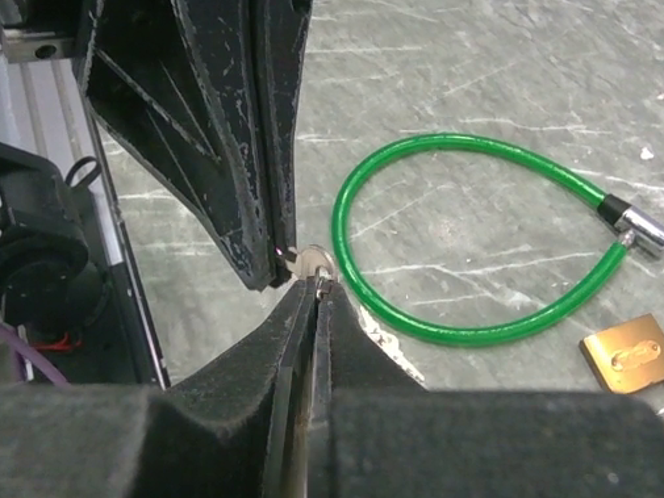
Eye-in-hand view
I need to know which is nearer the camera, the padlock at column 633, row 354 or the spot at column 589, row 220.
The closer one is the padlock at column 633, row 354.

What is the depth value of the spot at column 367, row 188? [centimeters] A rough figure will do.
The depth is 48 centimeters.

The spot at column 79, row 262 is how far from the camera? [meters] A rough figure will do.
That's 0.36 meters.

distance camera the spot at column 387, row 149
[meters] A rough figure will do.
Around 0.49 meters.

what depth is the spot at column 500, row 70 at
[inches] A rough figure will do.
About 21 inches from the camera.

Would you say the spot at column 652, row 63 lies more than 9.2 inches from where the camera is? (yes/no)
Yes.

